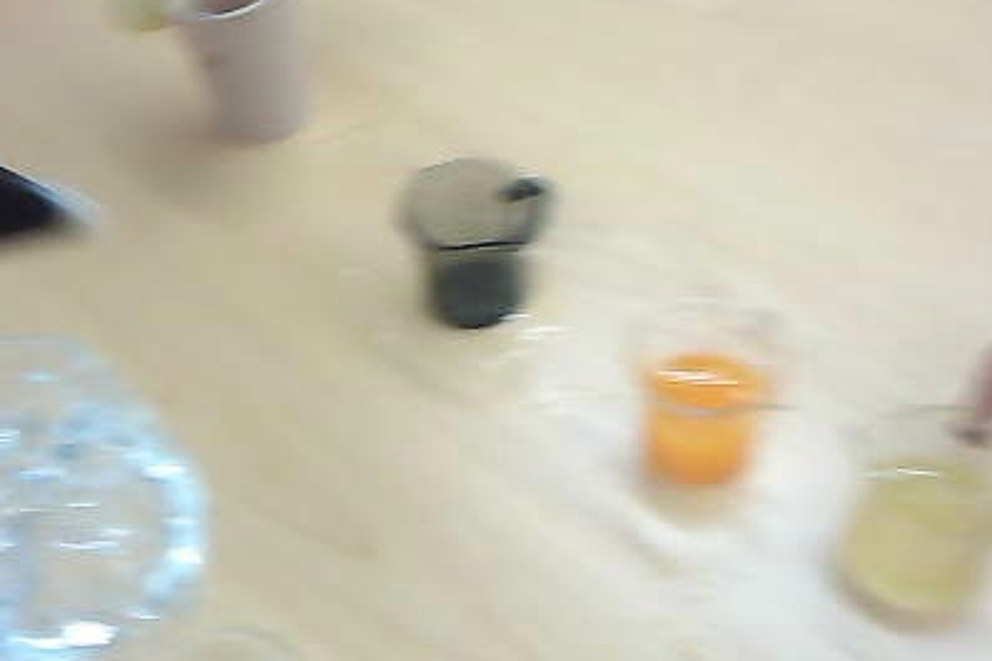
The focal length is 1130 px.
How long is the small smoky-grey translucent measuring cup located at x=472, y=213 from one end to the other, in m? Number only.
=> 0.080
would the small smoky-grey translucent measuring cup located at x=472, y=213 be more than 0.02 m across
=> Yes
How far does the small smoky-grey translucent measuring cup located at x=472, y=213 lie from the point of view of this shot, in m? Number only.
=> 0.534
